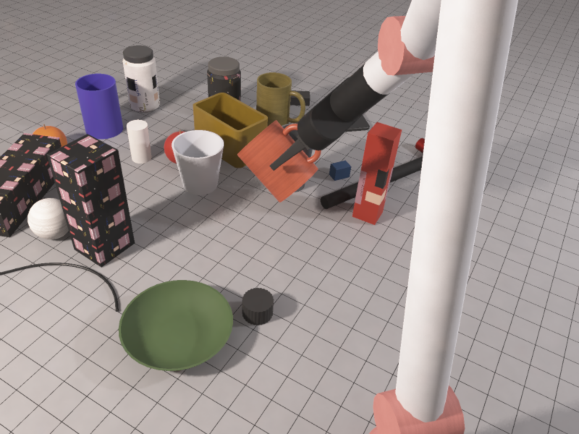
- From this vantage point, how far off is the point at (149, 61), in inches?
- 44.0 inches.
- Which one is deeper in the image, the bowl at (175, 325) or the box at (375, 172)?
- The box.
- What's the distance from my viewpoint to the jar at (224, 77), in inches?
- 44.1 inches.
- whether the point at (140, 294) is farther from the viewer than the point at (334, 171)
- No.
